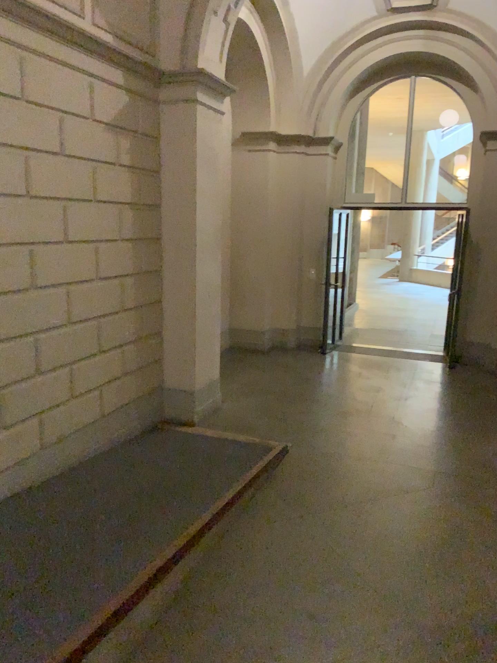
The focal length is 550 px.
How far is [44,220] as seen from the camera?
3.50 meters

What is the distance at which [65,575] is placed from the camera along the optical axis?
2.62m

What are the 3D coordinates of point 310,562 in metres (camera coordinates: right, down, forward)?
(0.35, 1.33, 3.15)

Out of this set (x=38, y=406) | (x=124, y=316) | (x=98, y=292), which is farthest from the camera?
(x=124, y=316)

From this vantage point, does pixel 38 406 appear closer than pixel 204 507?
No

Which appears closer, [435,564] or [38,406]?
[435,564]

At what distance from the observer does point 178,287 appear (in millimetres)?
4930

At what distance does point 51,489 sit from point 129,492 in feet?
1.65

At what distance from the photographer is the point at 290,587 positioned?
9.60 ft

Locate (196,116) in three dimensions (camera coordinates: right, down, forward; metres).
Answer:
(-0.46, -1.85, 4.78)

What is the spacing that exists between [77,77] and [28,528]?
113 inches

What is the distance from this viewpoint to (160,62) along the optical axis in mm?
4488

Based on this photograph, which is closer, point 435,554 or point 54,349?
point 435,554

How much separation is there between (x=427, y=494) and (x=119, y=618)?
247 centimetres

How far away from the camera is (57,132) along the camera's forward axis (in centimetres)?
355

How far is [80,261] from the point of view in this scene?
12.8 feet

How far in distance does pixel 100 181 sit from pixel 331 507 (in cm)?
284

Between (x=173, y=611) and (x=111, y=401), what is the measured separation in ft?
6.70

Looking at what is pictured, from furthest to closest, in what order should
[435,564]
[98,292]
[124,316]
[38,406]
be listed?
[124,316]
[98,292]
[38,406]
[435,564]

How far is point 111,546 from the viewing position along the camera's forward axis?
2.90 m

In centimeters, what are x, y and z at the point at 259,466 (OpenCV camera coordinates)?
(7, 102, 411)

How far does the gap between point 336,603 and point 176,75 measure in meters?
4.05

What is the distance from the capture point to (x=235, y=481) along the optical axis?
379cm
